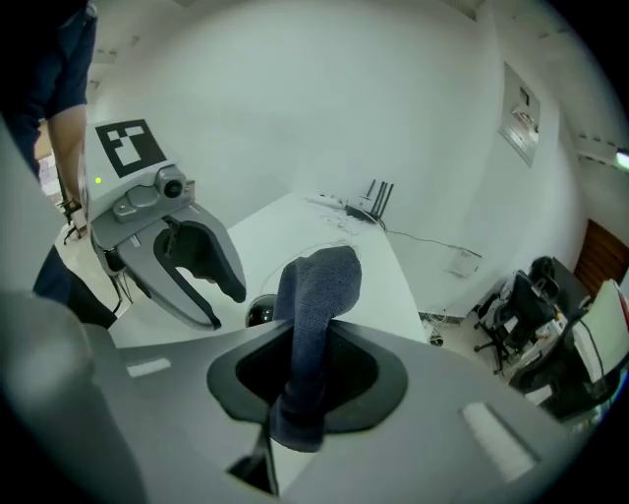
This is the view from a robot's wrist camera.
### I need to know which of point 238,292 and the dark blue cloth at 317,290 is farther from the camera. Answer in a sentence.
In this photo, of point 238,292 and the dark blue cloth at 317,290, the more distant one is point 238,292.

